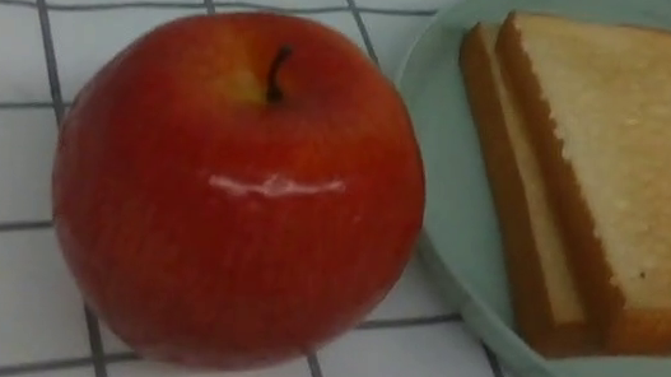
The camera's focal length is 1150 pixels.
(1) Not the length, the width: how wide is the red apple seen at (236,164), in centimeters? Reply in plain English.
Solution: To fit around the red apple seen at (236,164), the fingers should spread 7.6 centimeters.
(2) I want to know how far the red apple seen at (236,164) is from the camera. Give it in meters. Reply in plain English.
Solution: In this image, the depth of the red apple seen at (236,164) is roughly 0.222 meters.
